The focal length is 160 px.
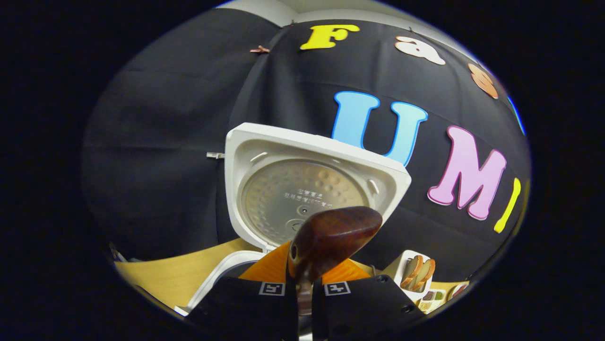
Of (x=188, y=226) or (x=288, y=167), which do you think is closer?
(x=288, y=167)

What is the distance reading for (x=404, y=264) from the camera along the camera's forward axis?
0.824 feet

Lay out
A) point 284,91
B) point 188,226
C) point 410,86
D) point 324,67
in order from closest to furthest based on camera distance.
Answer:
point 410,86, point 324,67, point 284,91, point 188,226

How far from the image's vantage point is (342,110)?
0.487 meters

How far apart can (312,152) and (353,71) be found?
512 mm

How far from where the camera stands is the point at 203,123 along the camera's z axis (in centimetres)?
67.9

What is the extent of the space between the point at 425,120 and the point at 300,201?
0.514 m

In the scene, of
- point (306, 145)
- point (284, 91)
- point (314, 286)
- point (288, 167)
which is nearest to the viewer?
point (314, 286)

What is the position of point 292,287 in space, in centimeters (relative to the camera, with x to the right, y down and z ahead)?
(-0.6, 7.5, 6.5)

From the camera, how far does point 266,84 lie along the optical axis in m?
0.565

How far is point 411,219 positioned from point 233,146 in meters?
0.574

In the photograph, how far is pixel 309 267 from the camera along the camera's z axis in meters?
0.065

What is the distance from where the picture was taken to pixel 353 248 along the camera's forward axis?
0.194ft

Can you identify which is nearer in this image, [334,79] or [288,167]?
[288,167]

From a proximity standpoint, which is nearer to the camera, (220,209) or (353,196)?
(353,196)

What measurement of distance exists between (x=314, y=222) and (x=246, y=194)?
0.539ft

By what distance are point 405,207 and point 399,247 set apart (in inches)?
7.75

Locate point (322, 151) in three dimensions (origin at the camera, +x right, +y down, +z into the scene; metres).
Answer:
(0.020, -0.027, 0.156)

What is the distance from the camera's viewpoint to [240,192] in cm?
19.7

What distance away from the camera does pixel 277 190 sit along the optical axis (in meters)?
0.194

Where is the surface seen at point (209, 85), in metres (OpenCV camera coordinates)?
(-0.524, -0.564, 0.574)

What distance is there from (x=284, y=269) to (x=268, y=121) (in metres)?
0.630

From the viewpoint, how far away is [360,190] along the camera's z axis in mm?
180
